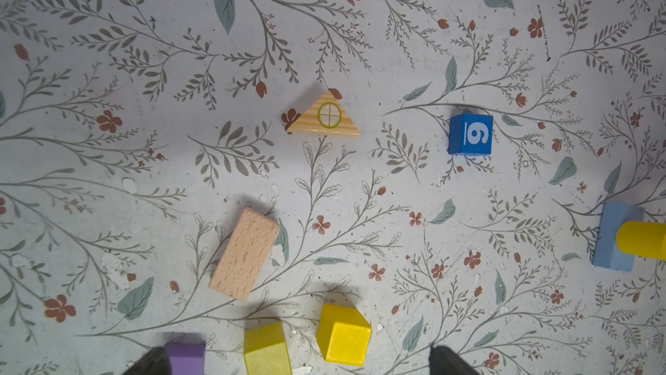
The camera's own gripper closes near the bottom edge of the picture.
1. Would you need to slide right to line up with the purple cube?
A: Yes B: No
B
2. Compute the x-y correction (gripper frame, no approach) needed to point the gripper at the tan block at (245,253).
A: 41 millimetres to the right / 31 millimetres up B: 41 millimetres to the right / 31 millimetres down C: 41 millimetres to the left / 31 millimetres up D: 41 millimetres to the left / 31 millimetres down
D
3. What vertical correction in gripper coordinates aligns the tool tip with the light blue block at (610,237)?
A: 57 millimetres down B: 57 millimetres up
A
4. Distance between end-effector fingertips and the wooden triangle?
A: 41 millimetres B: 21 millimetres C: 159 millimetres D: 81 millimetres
C
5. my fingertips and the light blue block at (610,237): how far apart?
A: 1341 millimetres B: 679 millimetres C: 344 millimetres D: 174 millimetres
C
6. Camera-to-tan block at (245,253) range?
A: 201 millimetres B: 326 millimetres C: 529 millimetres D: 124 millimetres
A
